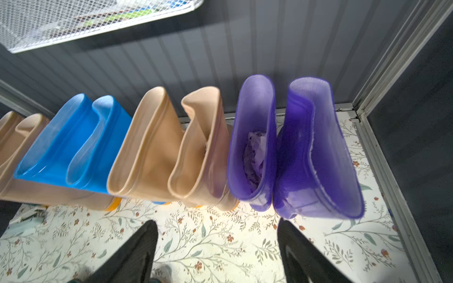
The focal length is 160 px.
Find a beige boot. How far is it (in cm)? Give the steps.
Pixel: (145, 160)
Opposite edges: (141, 198), (152, 89)
Span in the image = sqrt((152 - 141)^2 + (198 - 89)^2) = 110 px
Physical span: about 16.4 cm
Distance = focal length * physical span / span in the image = 160 * 16.4 / 110 = 23.9 cm
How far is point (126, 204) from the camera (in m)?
0.482
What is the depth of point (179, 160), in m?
0.194
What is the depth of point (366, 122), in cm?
46.5
